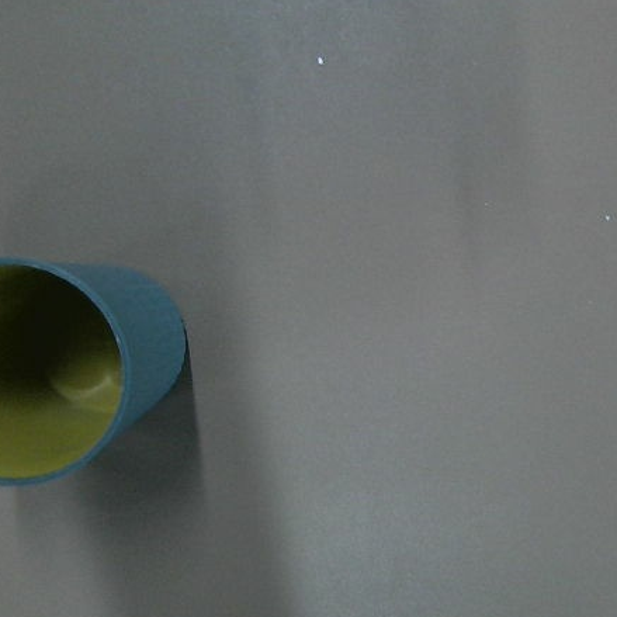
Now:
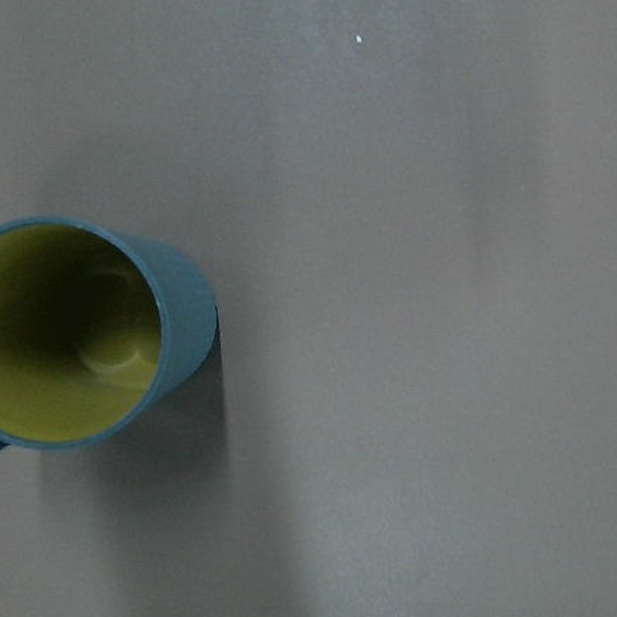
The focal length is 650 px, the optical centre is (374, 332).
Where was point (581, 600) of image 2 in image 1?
[555, 603]
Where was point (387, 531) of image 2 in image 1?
[361, 543]
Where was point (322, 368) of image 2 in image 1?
[290, 387]
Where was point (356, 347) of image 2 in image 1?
[322, 364]
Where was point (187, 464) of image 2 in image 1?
[163, 485]
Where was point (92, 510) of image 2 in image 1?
[72, 534]
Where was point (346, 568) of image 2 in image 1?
[323, 580]
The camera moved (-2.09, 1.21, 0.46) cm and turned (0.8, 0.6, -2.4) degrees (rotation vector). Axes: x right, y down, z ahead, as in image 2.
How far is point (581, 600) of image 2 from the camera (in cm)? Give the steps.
Same point in image 1: (555, 603)
Lens distortion: small
With the camera's turn undone = (555, 603) rotated by (-0.8, -0.6, 2.4) degrees = (537, 620)
Parallax in x = 537 - 581 = -44 px
Pixels from centre = 537 - 374 = 163 px
Depth = (focal length * move right - pixels from centre * move ahead) / parallax = (650 * (-2.09) - 163 * 0.46) / (-44) = (-1358.5 - 74.98) / (-44) = -1433.48 / (-44) = 32.6 cm
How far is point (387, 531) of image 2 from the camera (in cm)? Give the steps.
Same point in image 1: (361, 543)
Lens distortion: small
With the camera's turn undone = (361, 543) rotated by (-0.8, -0.6, 2.4) degrees = (345, 552)
Parallax in x = 345 - 387 = -42 px
Pixels from centre = 345 - 374 = -29 px
Depth = (focal length * move right - pixels from centre * move ahead) / parallax = (650 * (-2.09) - (-29) * 0.46) / (-42) = (-1358.5 - (-13.34)) / (-42) = -1345.16 / (-42) = 32.0 cm
